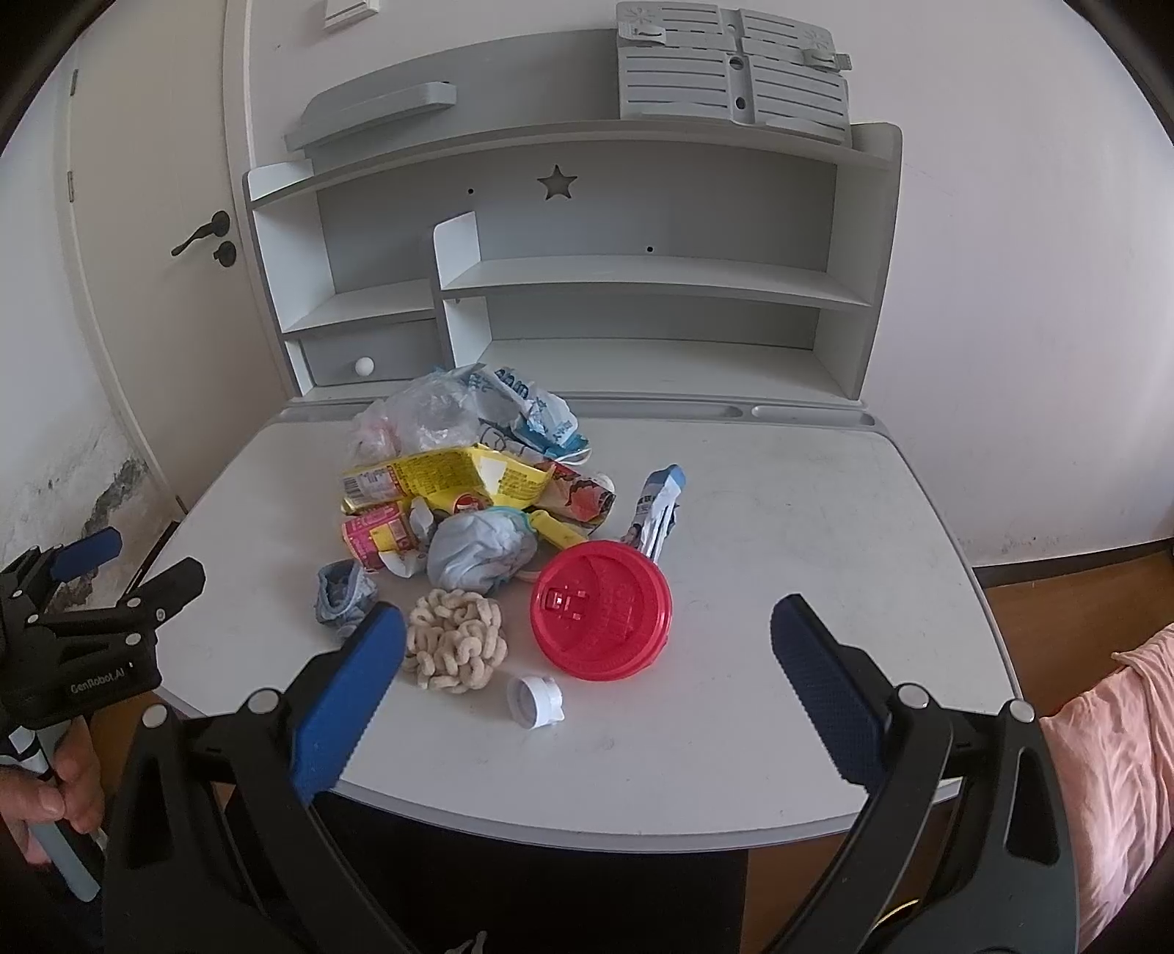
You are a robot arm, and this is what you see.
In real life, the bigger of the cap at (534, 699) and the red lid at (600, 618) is the red lid.
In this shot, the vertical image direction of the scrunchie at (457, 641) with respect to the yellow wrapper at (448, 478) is down.
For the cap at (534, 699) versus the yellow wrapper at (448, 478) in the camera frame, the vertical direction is down.
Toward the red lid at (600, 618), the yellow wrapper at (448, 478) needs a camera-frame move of 10 centimetres to the right, 8 centimetres down and 5 centimetres back.
